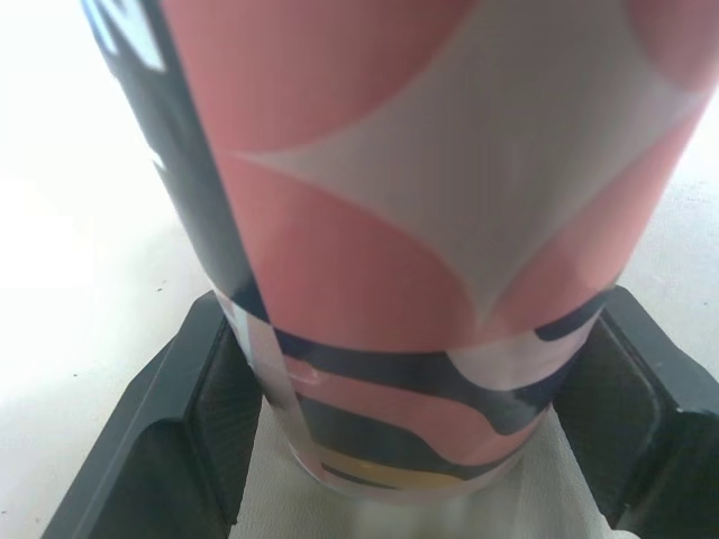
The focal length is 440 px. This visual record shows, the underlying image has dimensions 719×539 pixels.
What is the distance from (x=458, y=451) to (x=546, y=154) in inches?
1.70

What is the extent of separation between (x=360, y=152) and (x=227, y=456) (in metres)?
0.05

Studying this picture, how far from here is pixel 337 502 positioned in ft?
0.26

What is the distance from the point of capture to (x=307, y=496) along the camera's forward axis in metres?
0.08

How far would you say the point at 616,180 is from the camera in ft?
0.15

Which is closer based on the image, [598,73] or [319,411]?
[598,73]

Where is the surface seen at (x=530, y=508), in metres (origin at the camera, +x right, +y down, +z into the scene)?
(0.031, 0.043, 0.079)

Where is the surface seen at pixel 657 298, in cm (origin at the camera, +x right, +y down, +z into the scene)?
(7.6, 0.7, 11.1)

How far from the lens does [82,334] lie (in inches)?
4.42

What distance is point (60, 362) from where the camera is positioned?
10.7 centimetres

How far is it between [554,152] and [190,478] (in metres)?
0.06

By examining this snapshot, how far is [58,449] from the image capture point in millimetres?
91

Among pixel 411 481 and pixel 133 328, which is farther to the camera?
pixel 133 328

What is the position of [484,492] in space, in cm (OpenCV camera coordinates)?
(2.3, 4.1, 8.1)

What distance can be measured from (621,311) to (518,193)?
1.45 inches

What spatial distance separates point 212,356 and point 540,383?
4.6 centimetres

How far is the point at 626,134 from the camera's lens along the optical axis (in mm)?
43

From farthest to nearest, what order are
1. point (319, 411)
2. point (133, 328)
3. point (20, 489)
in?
point (133, 328), point (20, 489), point (319, 411)

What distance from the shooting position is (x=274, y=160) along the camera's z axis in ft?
0.14

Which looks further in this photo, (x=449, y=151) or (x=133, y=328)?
(x=133, y=328)

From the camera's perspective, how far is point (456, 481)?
0.232 feet

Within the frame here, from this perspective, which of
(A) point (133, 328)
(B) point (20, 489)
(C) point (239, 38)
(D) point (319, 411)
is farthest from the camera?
(A) point (133, 328)

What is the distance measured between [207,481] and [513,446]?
0.05 metres
